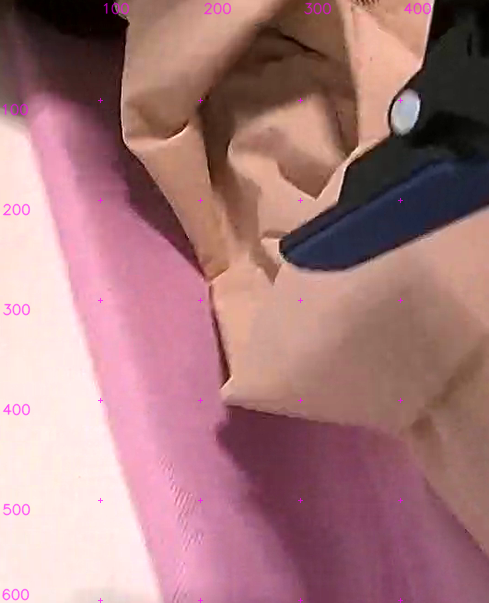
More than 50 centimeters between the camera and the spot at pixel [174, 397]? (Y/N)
N
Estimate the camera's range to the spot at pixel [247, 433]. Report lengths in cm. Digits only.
22.0
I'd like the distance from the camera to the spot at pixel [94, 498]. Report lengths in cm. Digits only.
17.3
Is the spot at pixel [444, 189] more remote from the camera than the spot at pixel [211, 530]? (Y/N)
N
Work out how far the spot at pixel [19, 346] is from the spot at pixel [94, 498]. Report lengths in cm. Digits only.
5.9
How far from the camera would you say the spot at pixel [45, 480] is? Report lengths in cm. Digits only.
16.2
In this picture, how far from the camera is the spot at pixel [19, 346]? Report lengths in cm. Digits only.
18.6
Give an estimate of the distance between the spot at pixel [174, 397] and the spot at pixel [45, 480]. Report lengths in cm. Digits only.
6.1
